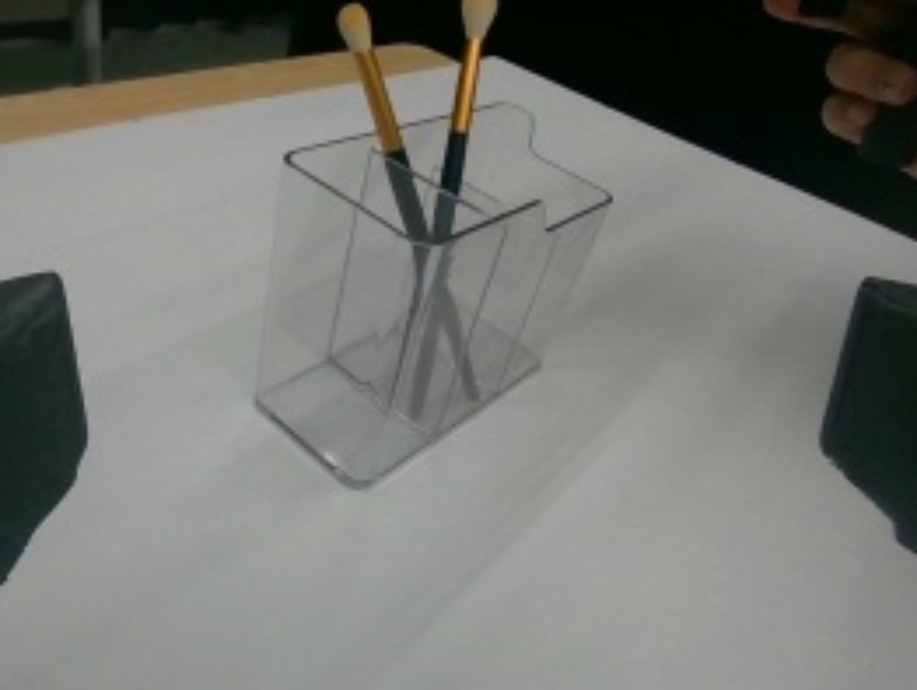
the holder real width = 0.155 m
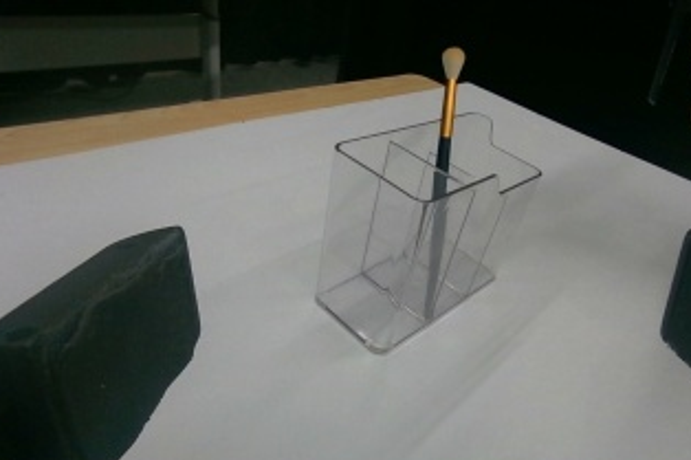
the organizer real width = 0.157 m
